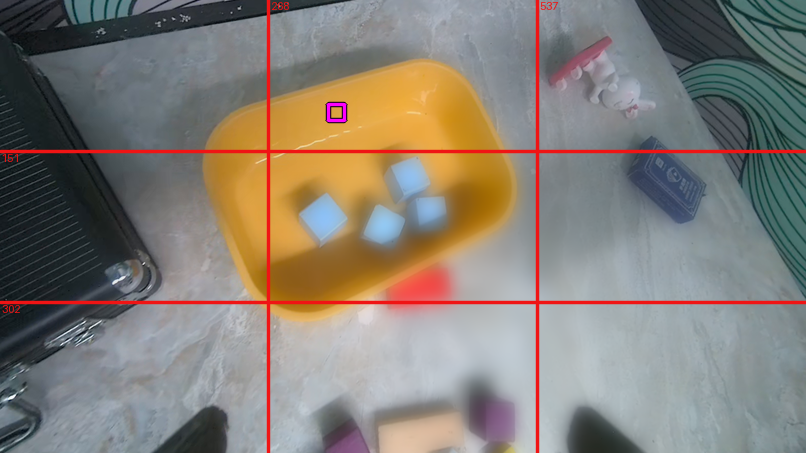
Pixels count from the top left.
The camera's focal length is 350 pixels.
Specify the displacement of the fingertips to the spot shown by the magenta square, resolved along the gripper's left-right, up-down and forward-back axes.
2.2 inches left / 1.1 inches up / 10.7 inches forward
